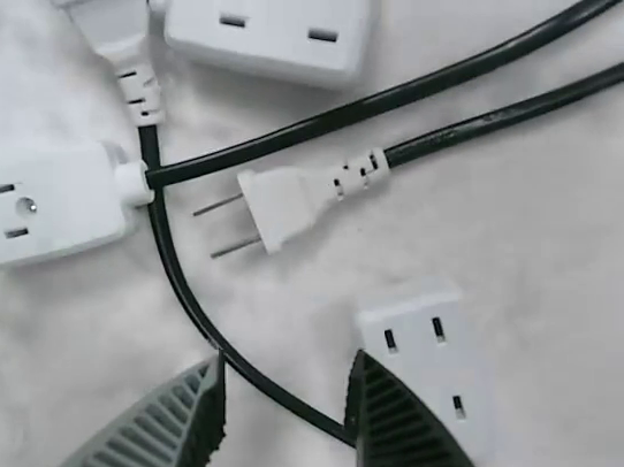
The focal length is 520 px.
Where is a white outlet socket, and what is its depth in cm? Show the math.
Location: (299, 40)
Endpoints: (168, 44), (366, 44)
Size in the image = 366 - 168 = 198 px
Real size ≈ 4.6 cm
Distance = focal length · real size / size in the image = 520 · 4.6 / 198 = 12.1 cm
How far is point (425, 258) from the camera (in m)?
0.14
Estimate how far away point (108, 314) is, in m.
0.16
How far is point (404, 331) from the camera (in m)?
0.14
